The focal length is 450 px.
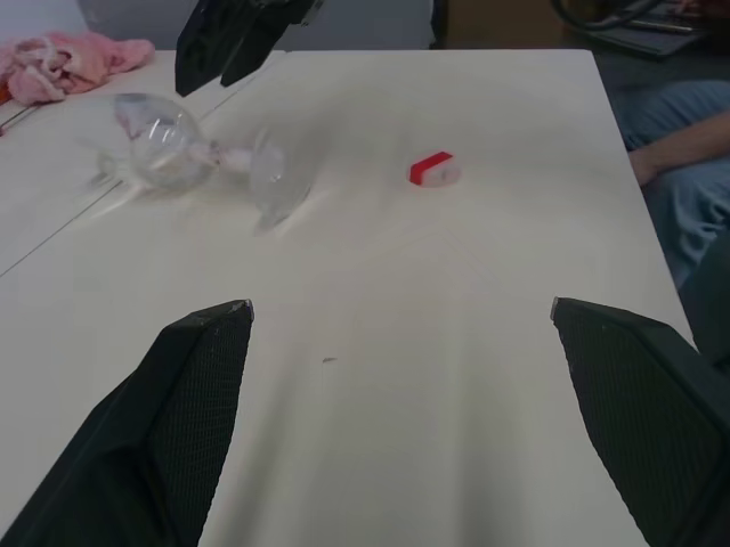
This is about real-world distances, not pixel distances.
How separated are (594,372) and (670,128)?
1.036 metres

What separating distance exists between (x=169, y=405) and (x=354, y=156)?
33.5 centimetres

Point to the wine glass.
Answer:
(188,160)

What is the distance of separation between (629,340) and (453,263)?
0.187 meters

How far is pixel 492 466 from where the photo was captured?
170mm

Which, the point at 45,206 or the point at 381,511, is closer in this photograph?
the point at 381,511

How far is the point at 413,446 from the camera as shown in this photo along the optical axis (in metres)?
0.178

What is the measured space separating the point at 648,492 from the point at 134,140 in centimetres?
35.9

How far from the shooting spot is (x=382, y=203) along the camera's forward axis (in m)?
0.317

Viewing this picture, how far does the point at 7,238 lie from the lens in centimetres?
31.5

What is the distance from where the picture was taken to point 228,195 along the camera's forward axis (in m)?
0.338

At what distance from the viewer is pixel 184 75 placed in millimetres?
258

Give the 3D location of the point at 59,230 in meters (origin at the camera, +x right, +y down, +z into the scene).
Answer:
(-0.220, -0.034, 0.318)

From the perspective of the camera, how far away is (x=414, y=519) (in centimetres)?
15.8

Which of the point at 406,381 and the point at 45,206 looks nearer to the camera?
the point at 406,381

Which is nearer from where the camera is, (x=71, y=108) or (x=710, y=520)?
(x=710, y=520)

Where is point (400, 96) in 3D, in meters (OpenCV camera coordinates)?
(0.036, -0.195, 0.480)

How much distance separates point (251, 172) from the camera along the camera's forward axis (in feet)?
0.972
